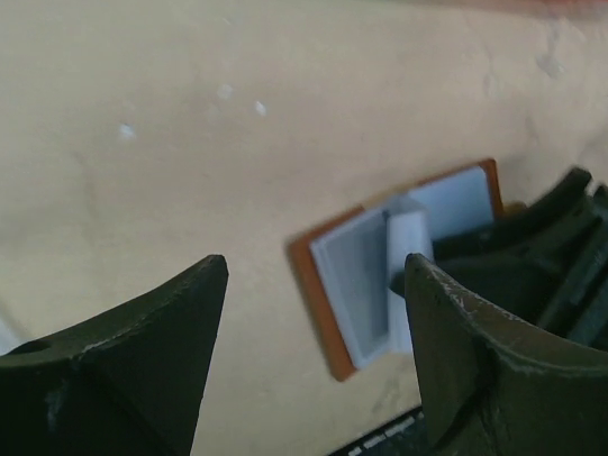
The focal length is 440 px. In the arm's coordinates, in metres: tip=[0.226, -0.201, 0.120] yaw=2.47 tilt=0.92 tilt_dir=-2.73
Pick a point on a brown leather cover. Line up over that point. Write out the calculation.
Brown leather cover: pixel (299, 248)
Where the gripper would land: (219, 226)
Offset right in the picture ≈ 0.049 m
Offset up in the picture ≈ -0.016 m
Picture right, in the arm's axes = (cos(yaw), sin(yaw)) = (cos(2.47), sin(2.47)) = (-0.783, 0.622)
Picture up, in the arm's axes = (-sin(yaw), cos(yaw)) = (-0.622, -0.783)
Move = offset right * picture right + offset up * picture up = 0.049 * (-0.783, 0.622) + (-0.016) * (-0.622, -0.783) = (-0.028, 0.043) m
New position = tip + move = (0.226, -0.201) + (-0.028, 0.043) = (0.198, -0.158) m
Length of the move = sqrt((-0.028)^2 + 0.043^2) = 0.051 m
Lined up to begin with (within 0.02 m)? 0.051 >= 0.02, so no
